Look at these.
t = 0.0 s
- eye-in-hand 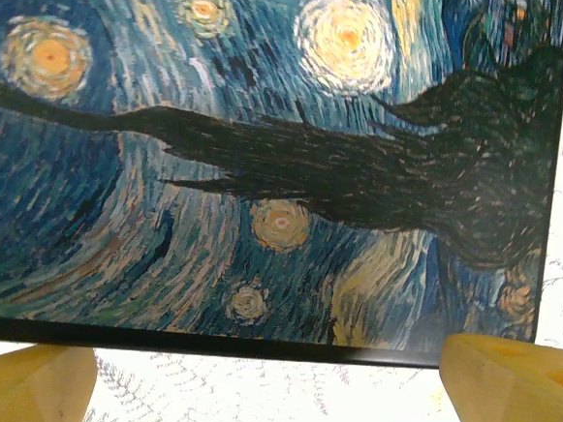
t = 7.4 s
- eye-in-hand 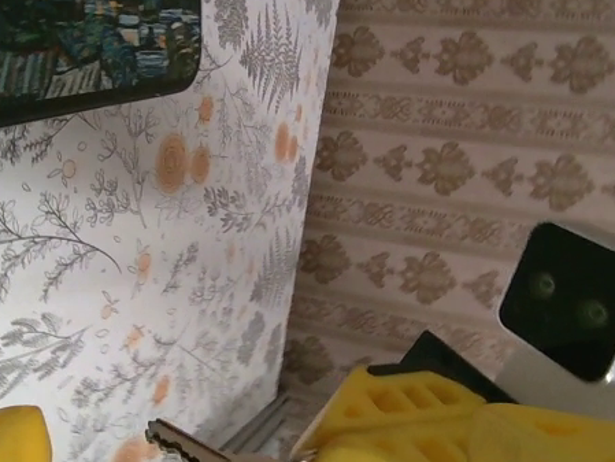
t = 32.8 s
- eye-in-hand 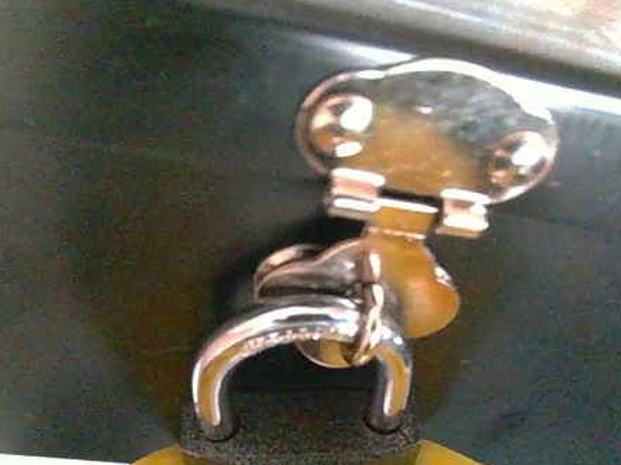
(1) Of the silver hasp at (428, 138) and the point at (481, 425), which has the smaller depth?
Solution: Closer: the silver hasp at (428, 138)
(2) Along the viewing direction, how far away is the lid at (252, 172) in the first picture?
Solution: That's 9.3 cm.
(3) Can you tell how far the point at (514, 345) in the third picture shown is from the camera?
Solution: 7.8 cm.
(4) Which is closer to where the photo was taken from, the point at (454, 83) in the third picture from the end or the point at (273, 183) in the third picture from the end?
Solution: Looks like the point at (273, 183) in the third picture from the end.
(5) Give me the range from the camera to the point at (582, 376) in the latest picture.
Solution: Depth: 8.3 cm.
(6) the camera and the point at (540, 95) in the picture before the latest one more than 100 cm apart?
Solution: nope
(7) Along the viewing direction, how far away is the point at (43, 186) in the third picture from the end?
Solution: 7.8 cm or so.
